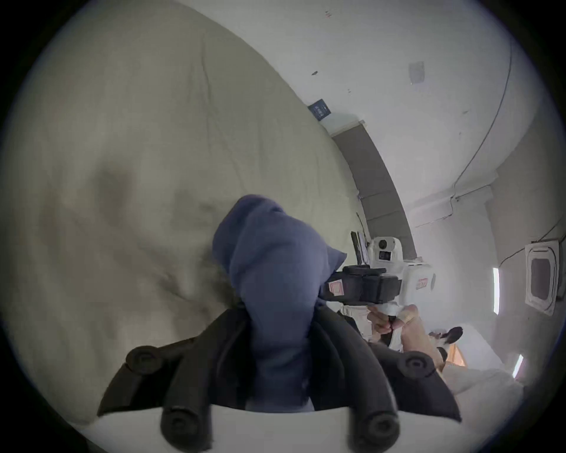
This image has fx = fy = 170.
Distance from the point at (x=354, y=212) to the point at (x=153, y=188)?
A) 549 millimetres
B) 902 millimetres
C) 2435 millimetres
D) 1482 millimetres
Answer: B
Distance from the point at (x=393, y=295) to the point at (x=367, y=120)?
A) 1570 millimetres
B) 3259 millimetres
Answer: A
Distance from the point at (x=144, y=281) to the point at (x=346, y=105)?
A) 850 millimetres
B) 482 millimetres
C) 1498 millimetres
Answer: C
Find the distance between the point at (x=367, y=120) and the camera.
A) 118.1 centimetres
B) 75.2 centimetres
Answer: A
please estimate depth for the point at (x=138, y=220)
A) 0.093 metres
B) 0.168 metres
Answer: A
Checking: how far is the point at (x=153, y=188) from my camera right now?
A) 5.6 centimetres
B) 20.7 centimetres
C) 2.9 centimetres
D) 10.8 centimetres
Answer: D
